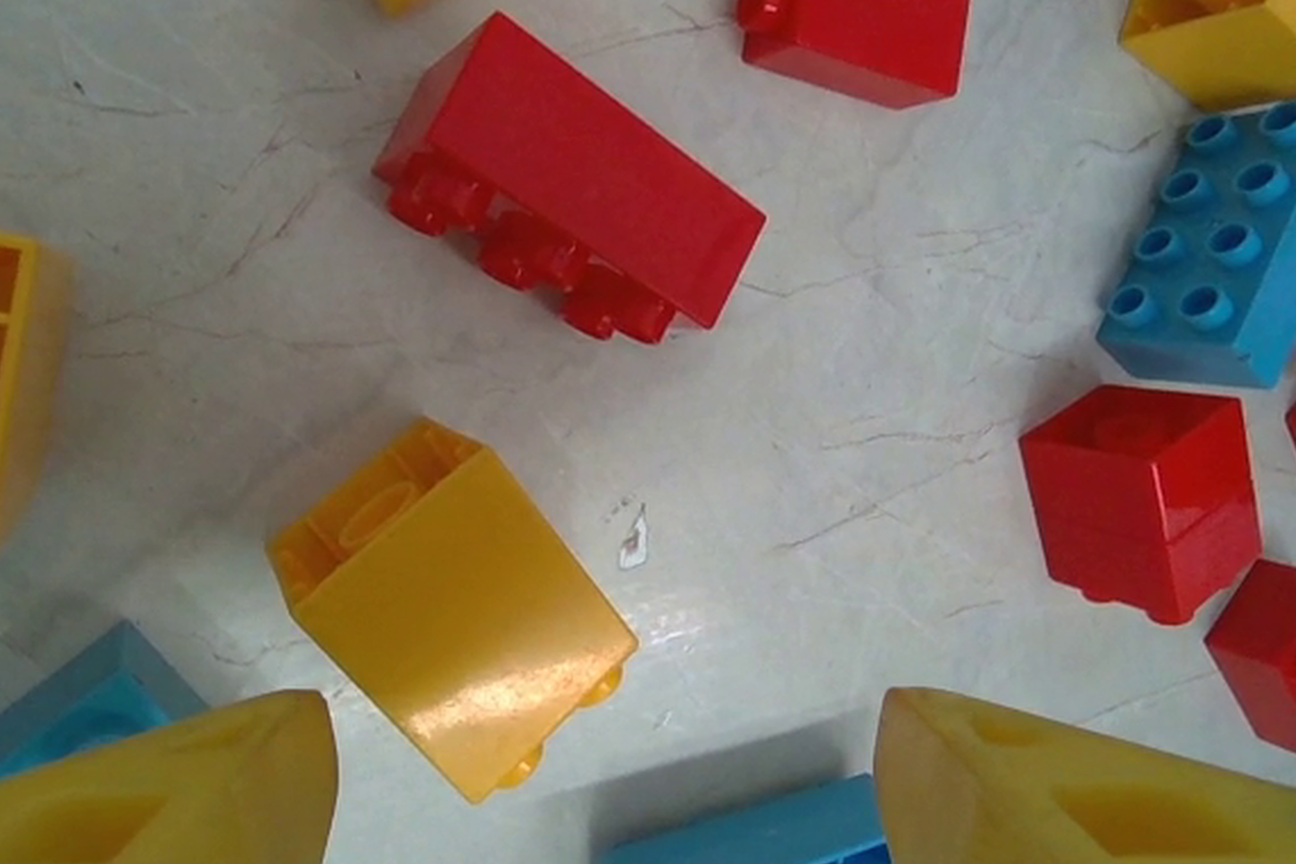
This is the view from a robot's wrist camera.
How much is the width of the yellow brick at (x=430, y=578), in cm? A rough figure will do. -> 3 centimeters
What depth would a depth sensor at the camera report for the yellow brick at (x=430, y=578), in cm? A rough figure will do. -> 11 centimeters
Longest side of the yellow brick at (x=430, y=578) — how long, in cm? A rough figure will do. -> 5 centimeters
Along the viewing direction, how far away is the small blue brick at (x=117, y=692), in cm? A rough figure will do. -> 11 centimeters
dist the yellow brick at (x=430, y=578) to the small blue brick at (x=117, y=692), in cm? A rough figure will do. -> 4 centimeters
